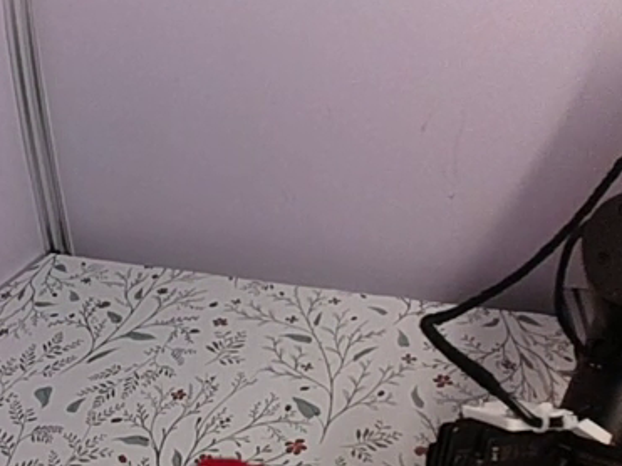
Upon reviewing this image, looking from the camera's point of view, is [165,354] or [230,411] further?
[165,354]

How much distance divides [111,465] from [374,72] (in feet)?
1.607

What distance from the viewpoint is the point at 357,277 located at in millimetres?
746

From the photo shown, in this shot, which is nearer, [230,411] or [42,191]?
[230,411]

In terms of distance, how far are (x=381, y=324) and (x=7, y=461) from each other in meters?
0.403

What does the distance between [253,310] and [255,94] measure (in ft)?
0.848

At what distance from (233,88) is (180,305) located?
271mm

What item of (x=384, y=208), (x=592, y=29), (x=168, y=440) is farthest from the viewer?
(x=384, y=208)

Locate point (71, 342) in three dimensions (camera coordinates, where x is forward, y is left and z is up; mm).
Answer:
(574, 258, -120)

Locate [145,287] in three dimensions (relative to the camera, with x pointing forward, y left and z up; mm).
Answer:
(690, 206, -68)

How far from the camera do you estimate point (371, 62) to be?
63.1cm

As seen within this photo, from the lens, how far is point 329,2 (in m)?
0.614

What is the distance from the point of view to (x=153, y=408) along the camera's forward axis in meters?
0.486

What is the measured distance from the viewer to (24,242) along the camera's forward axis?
30.07 inches

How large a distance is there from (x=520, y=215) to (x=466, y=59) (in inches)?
7.62

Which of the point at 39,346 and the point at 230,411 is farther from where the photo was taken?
the point at 39,346

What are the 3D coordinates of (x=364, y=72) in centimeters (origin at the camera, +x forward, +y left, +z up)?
(63.9, -6.4, 18.2)

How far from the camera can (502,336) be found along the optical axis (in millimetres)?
593

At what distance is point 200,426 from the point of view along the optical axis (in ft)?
1.532

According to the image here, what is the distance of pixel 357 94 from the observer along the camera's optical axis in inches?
25.60

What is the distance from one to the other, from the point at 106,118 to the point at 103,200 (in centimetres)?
12.6

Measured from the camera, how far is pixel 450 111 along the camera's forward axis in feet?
2.075

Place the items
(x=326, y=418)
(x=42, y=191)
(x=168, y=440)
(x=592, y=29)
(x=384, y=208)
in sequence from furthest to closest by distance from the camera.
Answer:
(x=42, y=191) → (x=384, y=208) → (x=592, y=29) → (x=326, y=418) → (x=168, y=440)
